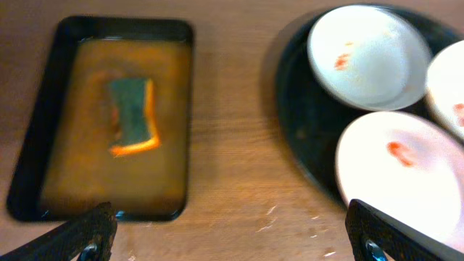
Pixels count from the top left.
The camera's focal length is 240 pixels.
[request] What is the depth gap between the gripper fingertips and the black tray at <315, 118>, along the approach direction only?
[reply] 0.240 metres
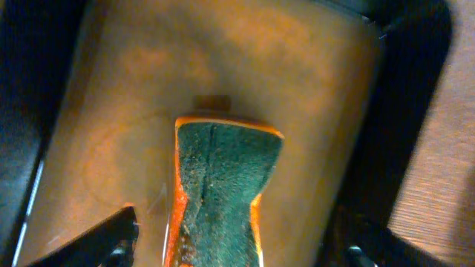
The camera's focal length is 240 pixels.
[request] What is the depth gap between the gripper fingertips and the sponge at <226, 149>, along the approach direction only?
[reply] 0.030 metres
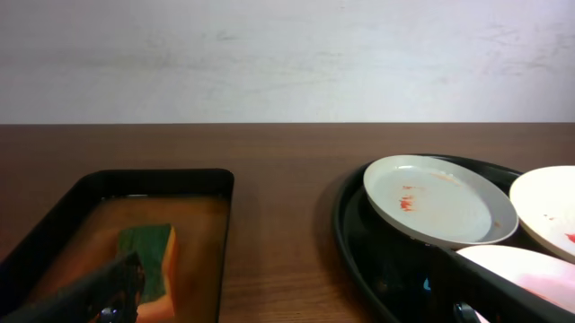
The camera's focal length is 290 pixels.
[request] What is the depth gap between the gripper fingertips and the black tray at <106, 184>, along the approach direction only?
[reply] 0.246 metres
